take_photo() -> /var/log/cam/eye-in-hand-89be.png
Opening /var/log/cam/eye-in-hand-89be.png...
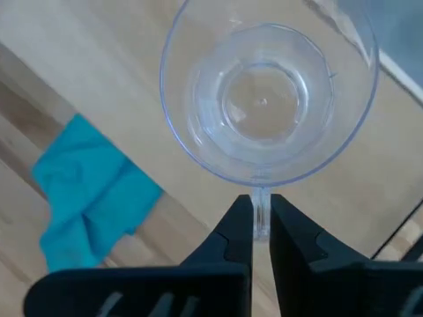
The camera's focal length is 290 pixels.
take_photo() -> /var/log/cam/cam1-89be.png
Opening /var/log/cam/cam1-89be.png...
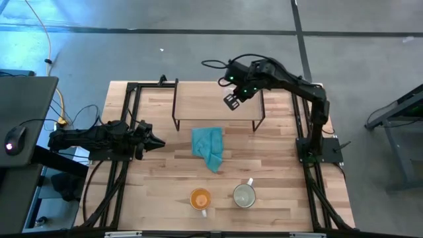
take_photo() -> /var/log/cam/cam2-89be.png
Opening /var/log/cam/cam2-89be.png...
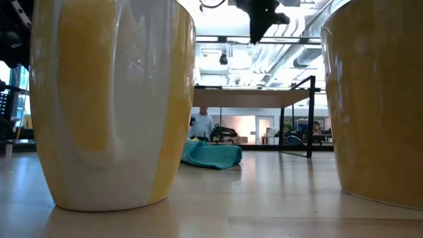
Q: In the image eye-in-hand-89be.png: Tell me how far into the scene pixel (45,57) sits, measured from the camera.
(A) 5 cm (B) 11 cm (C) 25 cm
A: C
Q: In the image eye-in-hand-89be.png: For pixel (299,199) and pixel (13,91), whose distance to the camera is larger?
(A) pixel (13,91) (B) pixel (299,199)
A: A
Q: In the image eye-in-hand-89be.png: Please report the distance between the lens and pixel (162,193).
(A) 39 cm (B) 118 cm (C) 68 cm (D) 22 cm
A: A
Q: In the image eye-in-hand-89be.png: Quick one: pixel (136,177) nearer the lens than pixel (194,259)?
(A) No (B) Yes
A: A
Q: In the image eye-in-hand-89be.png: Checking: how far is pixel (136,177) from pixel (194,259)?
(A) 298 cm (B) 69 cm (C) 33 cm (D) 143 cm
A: C
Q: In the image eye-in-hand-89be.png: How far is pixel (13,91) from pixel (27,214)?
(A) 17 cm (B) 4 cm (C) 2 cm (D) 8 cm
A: A
